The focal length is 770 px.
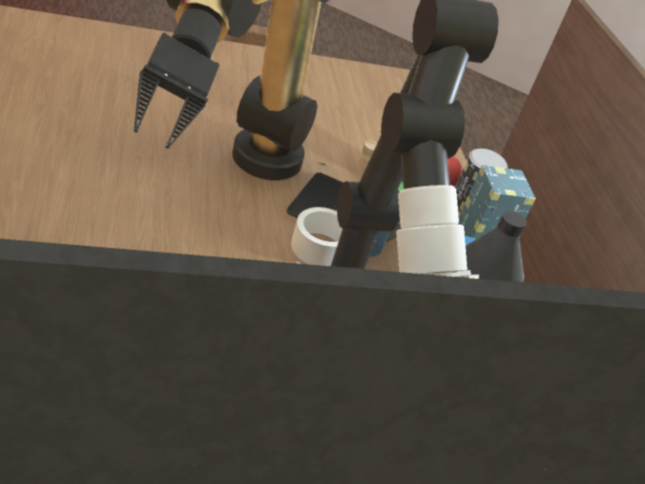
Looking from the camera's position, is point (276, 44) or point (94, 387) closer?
point (94, 387)

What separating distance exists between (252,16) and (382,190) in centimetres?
35.8

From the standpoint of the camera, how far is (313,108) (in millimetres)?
1366

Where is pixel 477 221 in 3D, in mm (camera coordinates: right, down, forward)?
(242, -32, 1195)

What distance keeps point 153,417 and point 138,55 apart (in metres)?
1.146

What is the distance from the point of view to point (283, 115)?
51.91 inches

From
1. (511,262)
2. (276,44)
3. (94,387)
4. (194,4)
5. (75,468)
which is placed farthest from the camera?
(276,44)

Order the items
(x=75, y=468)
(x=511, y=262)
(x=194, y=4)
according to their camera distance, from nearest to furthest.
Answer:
1. (x=75, y=468)
2. (x=511, y=262)
3. (x=194, y=4)

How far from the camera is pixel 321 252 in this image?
1222 millimetres

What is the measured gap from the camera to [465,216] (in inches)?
48.86

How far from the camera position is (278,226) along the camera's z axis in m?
1.299

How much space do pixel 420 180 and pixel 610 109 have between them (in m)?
0.962

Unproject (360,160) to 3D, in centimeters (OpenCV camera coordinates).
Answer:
(7.4, -15.8, 149.5)

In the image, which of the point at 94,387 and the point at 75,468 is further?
the point at 75,468

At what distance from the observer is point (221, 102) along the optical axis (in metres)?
1.553

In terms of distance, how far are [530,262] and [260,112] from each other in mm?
875

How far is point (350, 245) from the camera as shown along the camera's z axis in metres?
1.093

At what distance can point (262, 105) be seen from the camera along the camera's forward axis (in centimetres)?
132.7

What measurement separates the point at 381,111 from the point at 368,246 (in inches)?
25.67

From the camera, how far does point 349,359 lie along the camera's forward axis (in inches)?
24.27

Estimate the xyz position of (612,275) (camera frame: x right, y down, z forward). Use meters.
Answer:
(0.592, 0.068, 1.558)

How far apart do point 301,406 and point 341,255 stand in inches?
18.92
